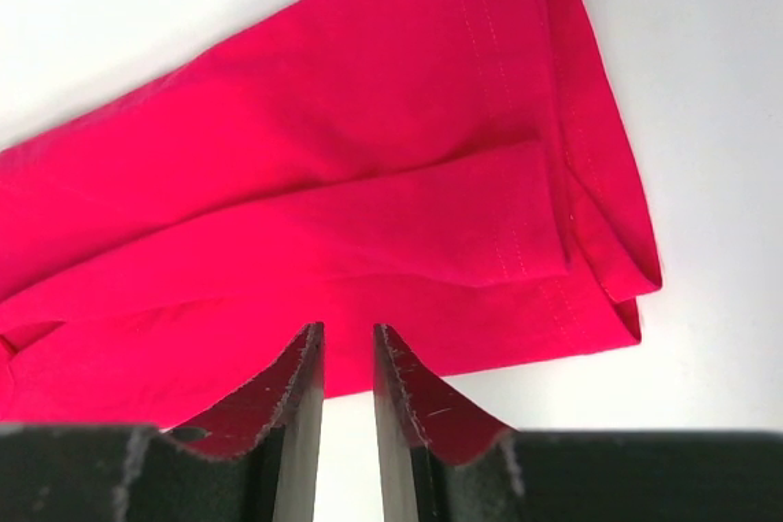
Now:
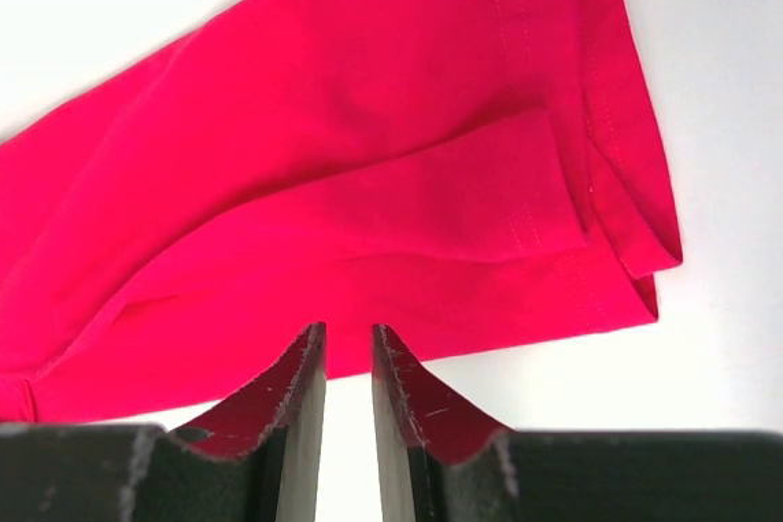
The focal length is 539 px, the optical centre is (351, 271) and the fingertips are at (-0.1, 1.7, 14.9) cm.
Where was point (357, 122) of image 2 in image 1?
[345, 148]
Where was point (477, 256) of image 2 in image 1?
[465, 279]
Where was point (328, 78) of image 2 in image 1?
[316, 108]
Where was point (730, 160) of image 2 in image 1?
[702, 189]
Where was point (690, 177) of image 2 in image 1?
[665, 206]
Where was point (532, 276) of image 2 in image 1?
[519, 300]
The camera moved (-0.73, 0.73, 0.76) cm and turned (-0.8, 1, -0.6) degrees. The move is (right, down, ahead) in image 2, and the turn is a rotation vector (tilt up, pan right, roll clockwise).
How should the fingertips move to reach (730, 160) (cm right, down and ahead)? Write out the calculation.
Match in image 1: (702, 189)
Lens distortion: small
Corrected for the turn = (702, 189) rotated by (0.8, -1, 0.6) degrees = (690, 186)
Shift in x = 690 - 730 = -40 px
Pixels from centre = 690 - 351 = 339 px
Depth = (focal length · move right - pixels from centre · move ahead) / shift = (539 · (-0.73) - 339 · 0.76) / (-40) = (-393.47 - 257.64) / (-40) = -651.11 / (-40) = 16.3 cm
Right of the camera = (x - centre x) · depth / focal length = (730 - 351) · 16.3 / 539 = 11.5 cm
Down from the camera = (y - centre y) · depth / focal length = (160 - 271) · 16.3 / 539 = -3.4 cm
Offset = (right, down, depth) - fingertips = (11.5, -3.4, 16.3) - (-0.1, 1.7, 14.9) = (11.6, -5.1, 1.4) cm
Between the fingers? no
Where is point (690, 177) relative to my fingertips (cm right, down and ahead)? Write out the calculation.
Match in image 1: (665, 206)
Lens distortion: small
Corrected for the turn = (665, 206) rotated by (0.8, -1, 0.6) degrees = (654, 202)
Shift in x = 654 - 690 = -36 px
Pixels from centre = 654 - 351 = 303 px
Depth = (focal length · move right - pixels from centre · move ahead) / shift = (539 · (-0.73) - 303 · 0.76) / (-36) = (-393.47 - 230.28) / (-36) = -623.75 / (-36) = 17.3 cm
Right of the camera = (x - centre x) · depth / focal length = (690 - 351) · 17.3 / 539 = 10.9 cm
Down from the camera = (y - centre y) · depth / focal length = (177 - 271) · 17.3 / 539 = -3.0 cm
Offset = (right, down, depth) - fingertips = (10.9, -3.0, 17.3) - (-0.1, 1.7, 14.9) = (11.0, -4.7, 2.4) cm
Between the fingers? no
